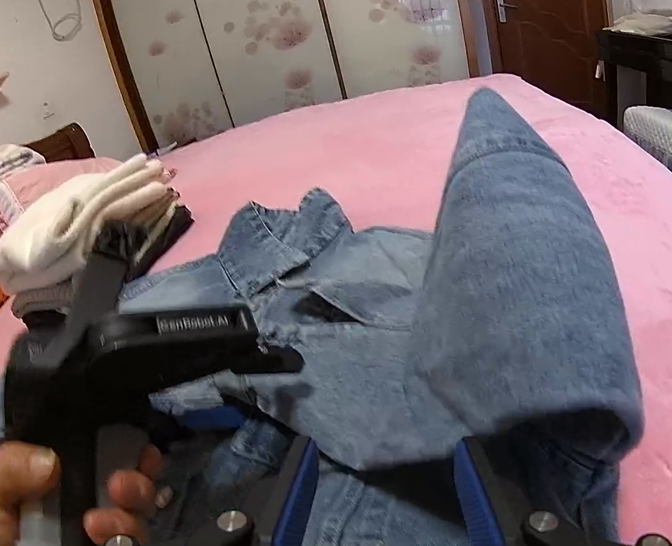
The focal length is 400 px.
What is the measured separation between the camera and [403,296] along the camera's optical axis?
313 millimetres

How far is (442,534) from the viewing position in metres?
0.15

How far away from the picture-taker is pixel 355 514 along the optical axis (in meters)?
0.18

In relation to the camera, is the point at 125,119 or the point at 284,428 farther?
the point at 125,119

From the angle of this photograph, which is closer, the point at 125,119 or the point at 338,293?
the point at 338,293

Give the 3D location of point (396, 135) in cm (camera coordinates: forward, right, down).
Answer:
(78.2, 11.9, -29.2)

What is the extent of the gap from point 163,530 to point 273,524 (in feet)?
0.62

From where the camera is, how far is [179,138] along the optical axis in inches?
96.75

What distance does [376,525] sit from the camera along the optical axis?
166mm

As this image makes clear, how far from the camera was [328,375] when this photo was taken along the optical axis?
0.821 ft

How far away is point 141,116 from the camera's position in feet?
7.71

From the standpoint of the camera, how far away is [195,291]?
1.440 ft

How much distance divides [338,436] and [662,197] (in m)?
0.46

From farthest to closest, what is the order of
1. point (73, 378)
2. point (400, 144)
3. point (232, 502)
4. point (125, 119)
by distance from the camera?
1. point (125, 119)
2. point (400, 144)
3. point (232, 502)
4. point (73, 378)

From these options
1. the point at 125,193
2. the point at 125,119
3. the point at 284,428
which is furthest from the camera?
the point at 125,119

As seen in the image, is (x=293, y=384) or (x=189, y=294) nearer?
(x=293, y=384)

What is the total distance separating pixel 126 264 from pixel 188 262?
313 millimetres

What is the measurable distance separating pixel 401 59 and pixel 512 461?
2227 millimetres

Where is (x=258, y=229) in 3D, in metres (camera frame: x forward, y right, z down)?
(0.487, -0.098, -0.056)

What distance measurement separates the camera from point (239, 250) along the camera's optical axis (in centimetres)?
47.1

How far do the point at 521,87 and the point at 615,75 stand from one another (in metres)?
0.92

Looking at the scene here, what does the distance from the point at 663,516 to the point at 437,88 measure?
55.59 inches

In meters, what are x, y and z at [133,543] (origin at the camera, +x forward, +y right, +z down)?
(0.061, -0.047, 0.054)
